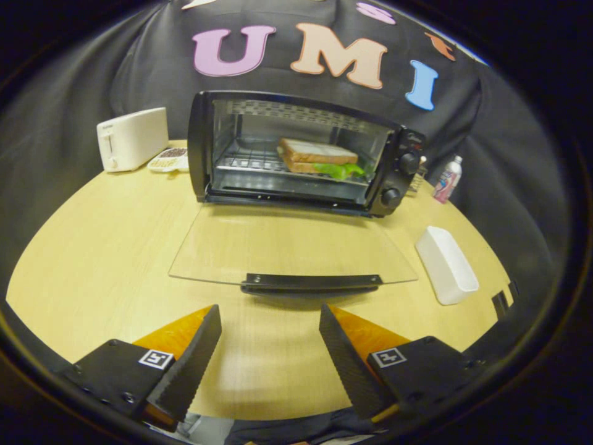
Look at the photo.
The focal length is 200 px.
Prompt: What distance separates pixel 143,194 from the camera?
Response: approx. 306 millimeters

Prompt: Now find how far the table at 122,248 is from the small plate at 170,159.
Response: approx. 293 millimeters

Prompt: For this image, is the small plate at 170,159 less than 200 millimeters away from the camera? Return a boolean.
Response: false

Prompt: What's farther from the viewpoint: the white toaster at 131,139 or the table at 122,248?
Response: the white toaster

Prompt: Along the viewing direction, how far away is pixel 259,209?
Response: approx. 337 millimeters

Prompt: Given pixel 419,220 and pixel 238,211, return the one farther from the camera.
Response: pixel 419,220

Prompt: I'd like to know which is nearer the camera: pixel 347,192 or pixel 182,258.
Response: pixel 182,258

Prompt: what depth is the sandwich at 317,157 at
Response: approx. 296 millimeters

